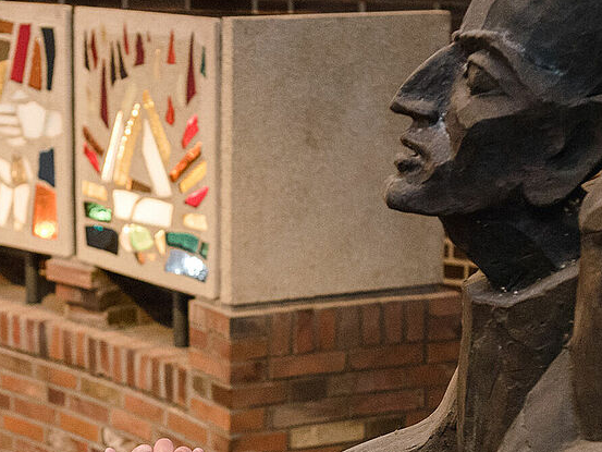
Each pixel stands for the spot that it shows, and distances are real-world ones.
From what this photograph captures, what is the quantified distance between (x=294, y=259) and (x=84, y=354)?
893 mm

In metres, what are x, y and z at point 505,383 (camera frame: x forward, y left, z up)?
(1.80, -0.26, -0.20)

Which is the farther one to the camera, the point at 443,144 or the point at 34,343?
the point at 34,343

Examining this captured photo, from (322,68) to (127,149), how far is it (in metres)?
0.72

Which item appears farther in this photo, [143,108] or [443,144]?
[143,108]

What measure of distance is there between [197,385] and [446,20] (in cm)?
127

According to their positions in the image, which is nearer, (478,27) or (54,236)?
(478,27)

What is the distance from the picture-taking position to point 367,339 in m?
4.10

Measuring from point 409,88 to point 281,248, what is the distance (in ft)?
7.15

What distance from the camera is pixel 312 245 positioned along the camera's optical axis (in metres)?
4.03

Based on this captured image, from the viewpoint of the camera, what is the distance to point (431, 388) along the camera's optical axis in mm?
4244

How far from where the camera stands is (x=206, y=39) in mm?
3942

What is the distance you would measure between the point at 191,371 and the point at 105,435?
0.54m

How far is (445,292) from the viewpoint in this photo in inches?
166

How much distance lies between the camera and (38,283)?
491 cm

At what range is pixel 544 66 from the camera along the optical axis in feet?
5.69

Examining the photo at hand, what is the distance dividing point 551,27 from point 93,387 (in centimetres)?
305

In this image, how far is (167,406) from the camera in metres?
4.23

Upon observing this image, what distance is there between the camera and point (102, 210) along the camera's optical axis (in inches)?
176

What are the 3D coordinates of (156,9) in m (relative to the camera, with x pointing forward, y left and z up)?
(4.68, 0.48, 0.72)

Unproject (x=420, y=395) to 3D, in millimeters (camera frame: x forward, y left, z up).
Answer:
(4232, -354, -505)
